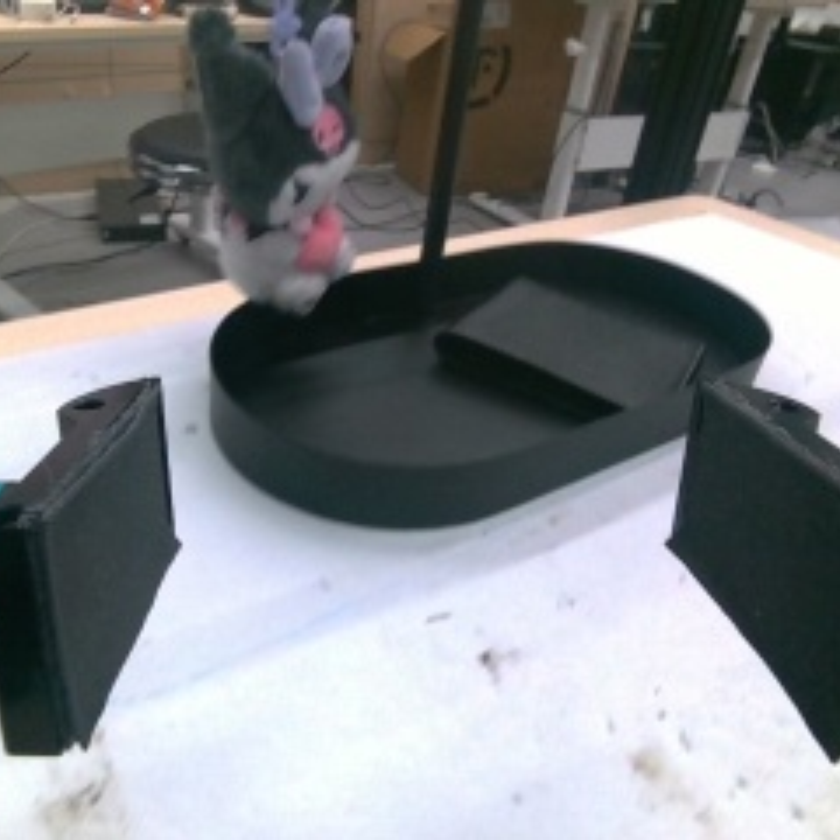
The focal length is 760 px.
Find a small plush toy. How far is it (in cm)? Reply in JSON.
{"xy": [278, 113], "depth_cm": 30.0}
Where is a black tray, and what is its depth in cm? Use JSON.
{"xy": [484, 372], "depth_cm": 36.7}
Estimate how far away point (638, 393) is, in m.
0.348
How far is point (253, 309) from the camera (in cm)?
35.1
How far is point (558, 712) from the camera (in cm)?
21.9
